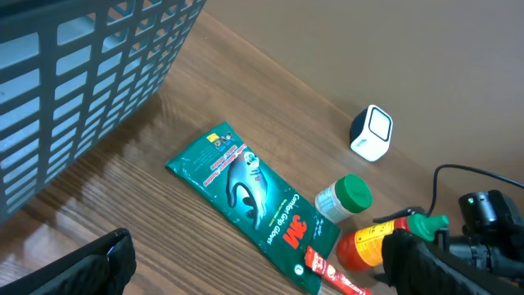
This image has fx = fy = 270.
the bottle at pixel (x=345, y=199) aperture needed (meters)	0.06
